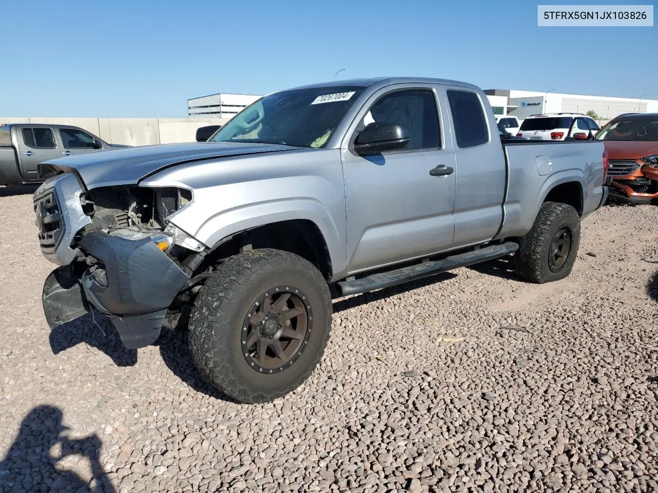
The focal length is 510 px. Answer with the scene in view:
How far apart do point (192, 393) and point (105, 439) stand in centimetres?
59

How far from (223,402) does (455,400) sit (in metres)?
1.41

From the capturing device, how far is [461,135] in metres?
4.21

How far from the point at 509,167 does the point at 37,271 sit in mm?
5019

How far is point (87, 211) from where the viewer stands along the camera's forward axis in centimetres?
285

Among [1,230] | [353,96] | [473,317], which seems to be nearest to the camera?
[353,96]

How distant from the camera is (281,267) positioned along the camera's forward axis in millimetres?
2977

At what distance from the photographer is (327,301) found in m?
3.25

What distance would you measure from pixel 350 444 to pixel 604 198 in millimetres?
4517

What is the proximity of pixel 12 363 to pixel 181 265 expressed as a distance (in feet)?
5.77

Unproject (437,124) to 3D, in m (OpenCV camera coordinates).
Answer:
(0.87, -0.98, 4.09)

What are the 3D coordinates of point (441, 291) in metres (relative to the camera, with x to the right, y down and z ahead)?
(1.12, 0.45, 5.07)

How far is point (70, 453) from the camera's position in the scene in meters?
2.64

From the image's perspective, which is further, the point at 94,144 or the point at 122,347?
the point at 94,144

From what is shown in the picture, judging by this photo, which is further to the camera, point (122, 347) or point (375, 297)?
point (375, 297)

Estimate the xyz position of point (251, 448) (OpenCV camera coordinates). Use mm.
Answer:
(-407, 1064, 2676)

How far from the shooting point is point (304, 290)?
122 inches

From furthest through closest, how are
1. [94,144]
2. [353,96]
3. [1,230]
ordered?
[94,144], [1,230], [353,96]

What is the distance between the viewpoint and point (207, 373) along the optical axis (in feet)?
9.23

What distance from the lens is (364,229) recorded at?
3488 millimetres

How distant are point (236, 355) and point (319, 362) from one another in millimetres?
715

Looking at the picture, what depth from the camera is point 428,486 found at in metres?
2.36

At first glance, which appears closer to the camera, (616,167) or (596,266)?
(596,266)
